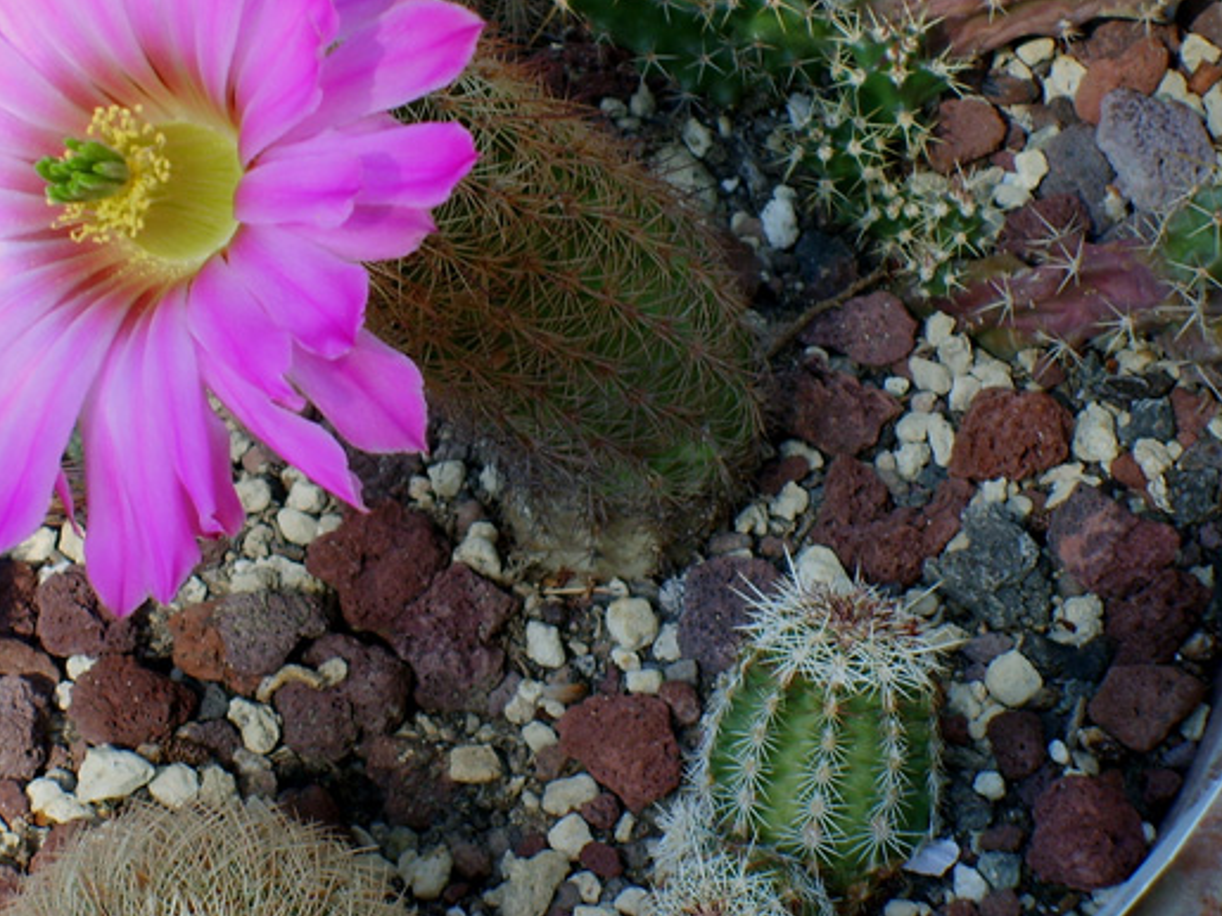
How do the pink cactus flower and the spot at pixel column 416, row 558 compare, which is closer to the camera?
The pink cactus flower.
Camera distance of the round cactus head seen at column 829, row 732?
0.299 m.
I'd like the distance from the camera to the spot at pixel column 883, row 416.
0.354 m.
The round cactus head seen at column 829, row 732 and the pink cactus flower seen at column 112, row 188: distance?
0.107 m.
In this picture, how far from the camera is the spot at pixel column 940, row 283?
0.354 m.
